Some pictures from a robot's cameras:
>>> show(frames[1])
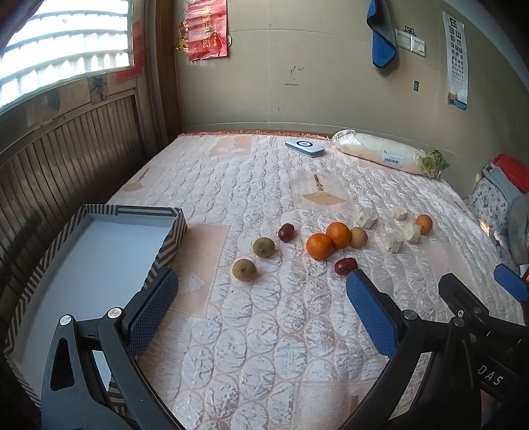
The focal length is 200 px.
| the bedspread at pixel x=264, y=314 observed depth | 18.7 centimeters |
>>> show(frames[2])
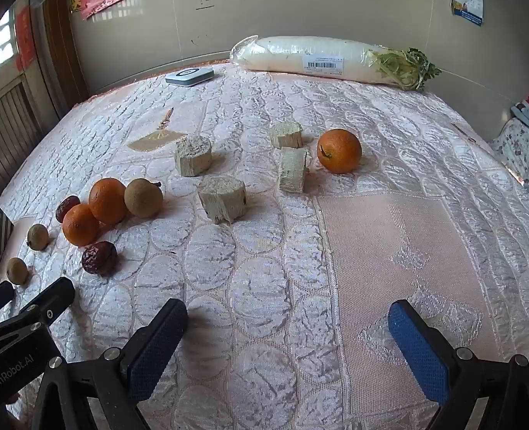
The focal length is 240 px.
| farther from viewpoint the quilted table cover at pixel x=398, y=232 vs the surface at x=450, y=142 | the surface at x=450, y=142 |
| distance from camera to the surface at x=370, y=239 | 13.0 centimeters |
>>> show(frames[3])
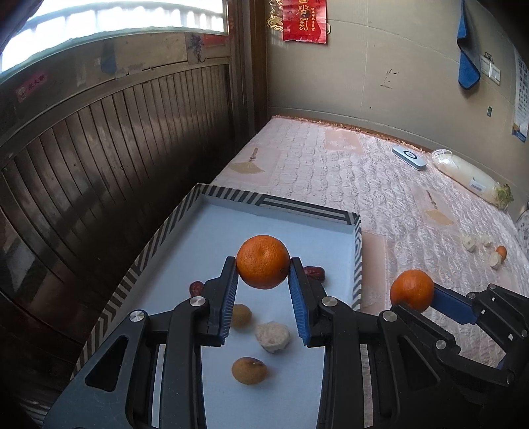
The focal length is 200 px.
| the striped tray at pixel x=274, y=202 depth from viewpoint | 26.0 centimeters |
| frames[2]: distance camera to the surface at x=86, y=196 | 18.3 centimeters |
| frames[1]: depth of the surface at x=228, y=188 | 36.3 centimeters |
